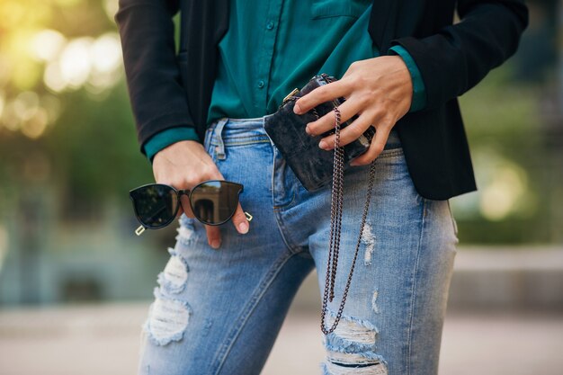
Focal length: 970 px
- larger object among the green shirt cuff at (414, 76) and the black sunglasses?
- The black sunglasses
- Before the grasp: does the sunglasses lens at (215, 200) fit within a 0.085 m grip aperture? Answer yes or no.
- Yes
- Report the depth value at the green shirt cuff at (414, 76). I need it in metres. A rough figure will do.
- 1.2 m
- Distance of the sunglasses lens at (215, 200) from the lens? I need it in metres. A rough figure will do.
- 1.3 m
